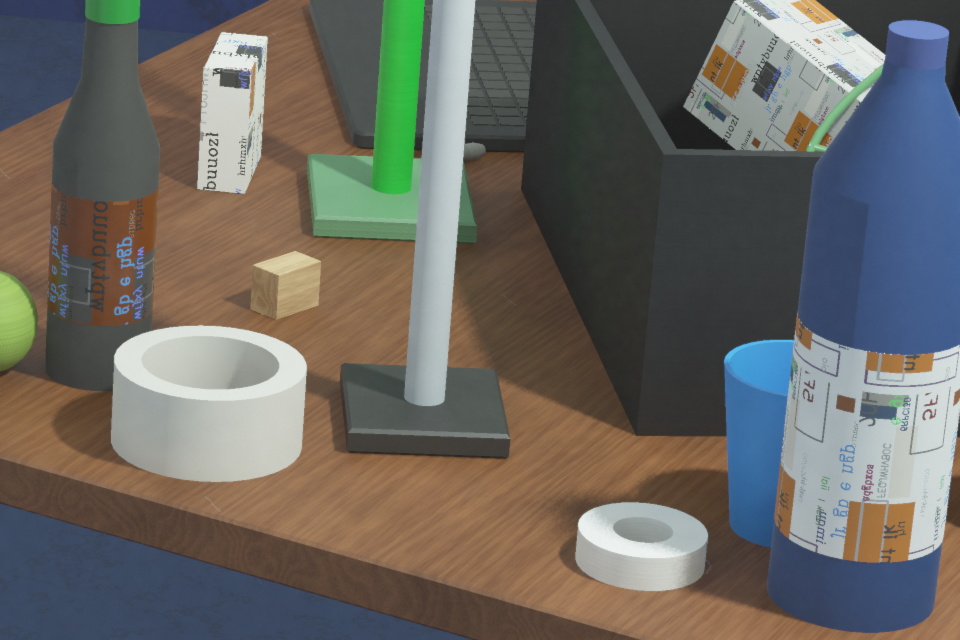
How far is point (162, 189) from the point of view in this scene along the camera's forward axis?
101.15 inches

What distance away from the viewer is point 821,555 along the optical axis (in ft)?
6.664

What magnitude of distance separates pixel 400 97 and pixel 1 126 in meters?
3.019

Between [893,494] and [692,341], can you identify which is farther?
[692,341]

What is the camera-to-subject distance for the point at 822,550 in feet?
6.660

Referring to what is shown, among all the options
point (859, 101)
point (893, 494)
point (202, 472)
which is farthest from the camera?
point (859, 101)

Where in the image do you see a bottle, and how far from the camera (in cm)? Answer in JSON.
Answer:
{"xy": [875, 357], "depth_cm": 198.4}

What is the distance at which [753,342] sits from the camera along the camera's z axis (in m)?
2.149

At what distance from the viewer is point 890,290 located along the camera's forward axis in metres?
1.970

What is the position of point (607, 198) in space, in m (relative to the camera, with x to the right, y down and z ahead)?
(0.075, -0.072, 2.341)

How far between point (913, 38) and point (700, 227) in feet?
0.945

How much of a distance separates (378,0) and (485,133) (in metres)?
0.292

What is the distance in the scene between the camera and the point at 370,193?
8.359 ft

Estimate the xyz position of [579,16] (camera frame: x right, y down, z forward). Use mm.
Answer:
(61, -186, 2430)

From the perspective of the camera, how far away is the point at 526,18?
9.591ft

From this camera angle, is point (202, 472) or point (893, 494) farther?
point (202, 472)

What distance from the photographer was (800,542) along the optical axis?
2.038 meters

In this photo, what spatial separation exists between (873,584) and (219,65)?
700 mm
